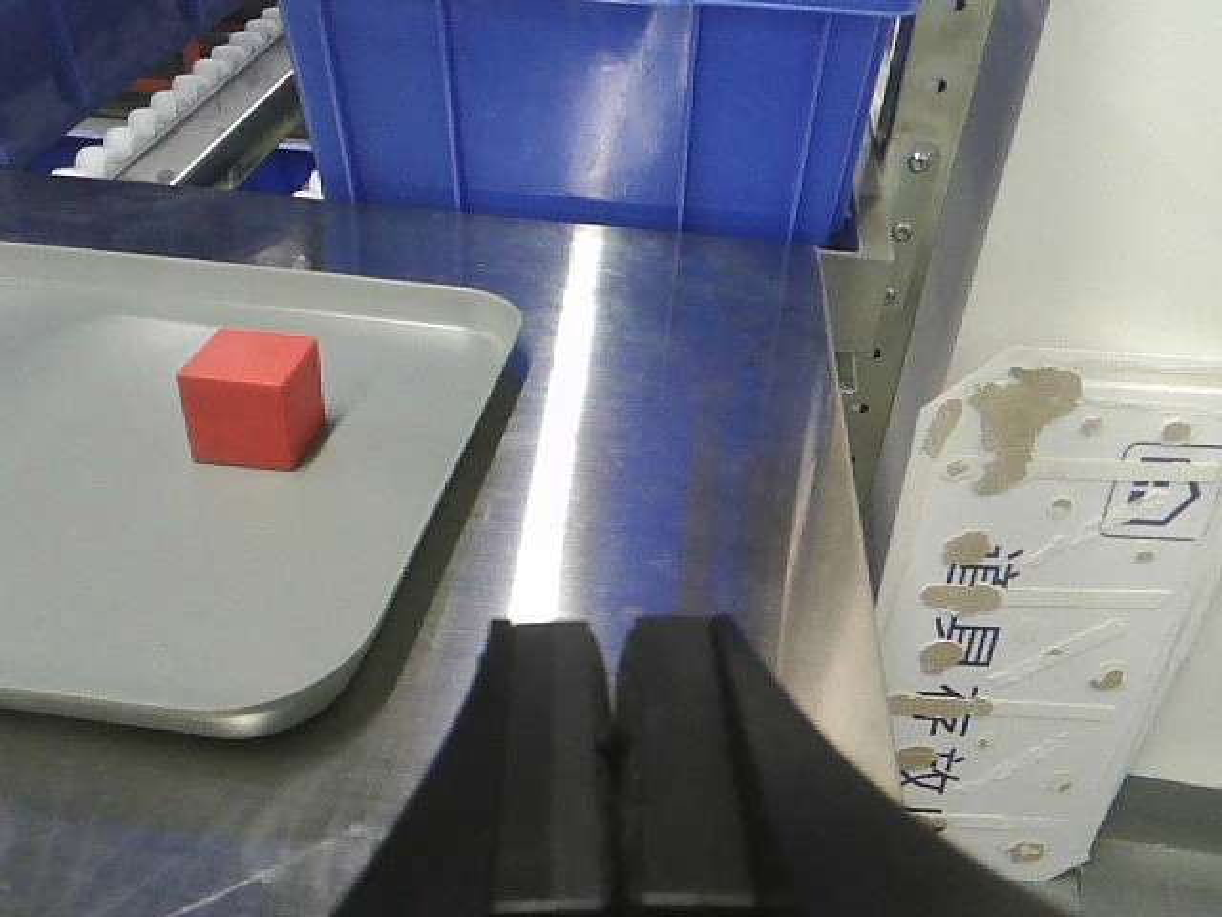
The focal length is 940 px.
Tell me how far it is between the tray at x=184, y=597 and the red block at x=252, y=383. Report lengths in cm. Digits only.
7.4

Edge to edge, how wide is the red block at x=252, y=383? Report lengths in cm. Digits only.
4.7

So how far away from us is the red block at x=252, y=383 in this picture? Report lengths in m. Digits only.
0.315

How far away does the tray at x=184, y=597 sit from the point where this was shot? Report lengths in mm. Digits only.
280

